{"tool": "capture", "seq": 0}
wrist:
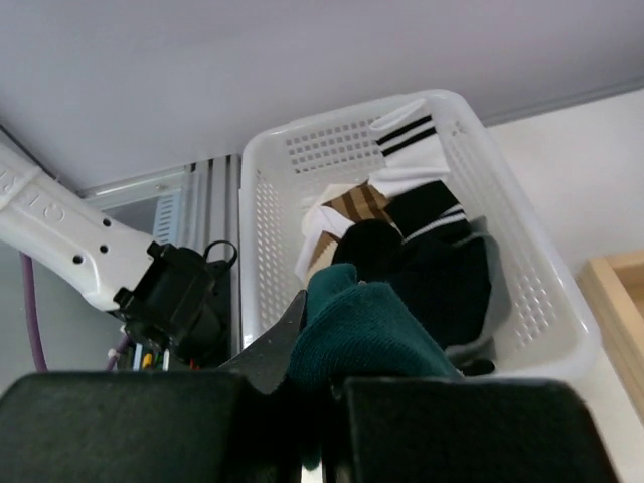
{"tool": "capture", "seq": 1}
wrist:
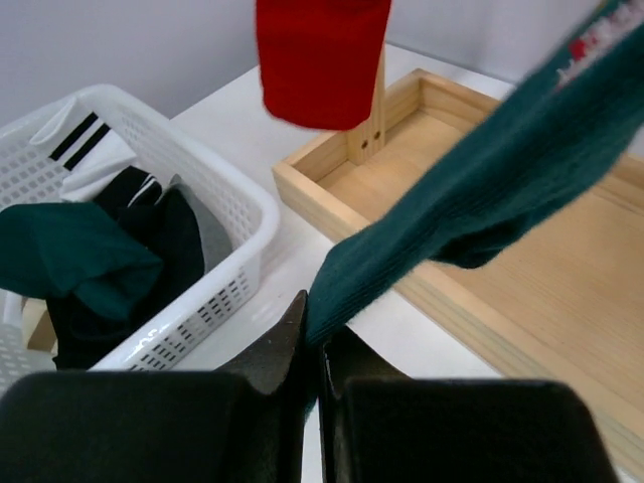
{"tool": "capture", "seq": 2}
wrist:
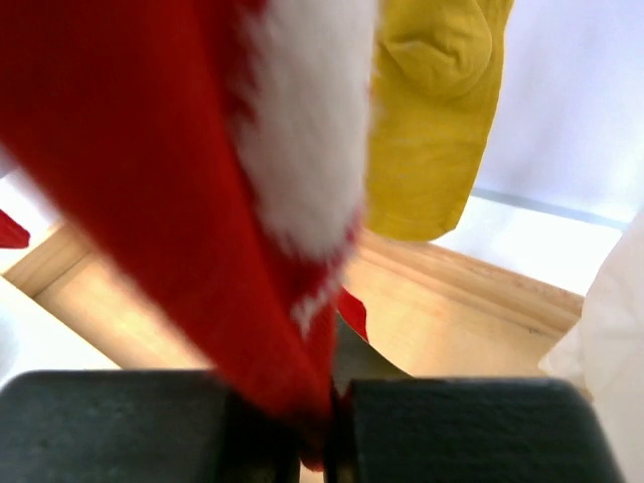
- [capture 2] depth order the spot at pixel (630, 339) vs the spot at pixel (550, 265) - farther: spot at pixel (550, 265)
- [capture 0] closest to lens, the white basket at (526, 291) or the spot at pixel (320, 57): white basket at (526, 291)
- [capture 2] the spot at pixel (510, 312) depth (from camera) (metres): 0.327
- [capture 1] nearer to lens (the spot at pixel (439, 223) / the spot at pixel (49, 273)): spot at pixel (439, 223)
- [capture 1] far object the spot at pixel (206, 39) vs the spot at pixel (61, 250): spot at pixel (206, 39)
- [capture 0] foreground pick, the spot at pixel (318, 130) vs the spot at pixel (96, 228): spot at pixel (96, 228)
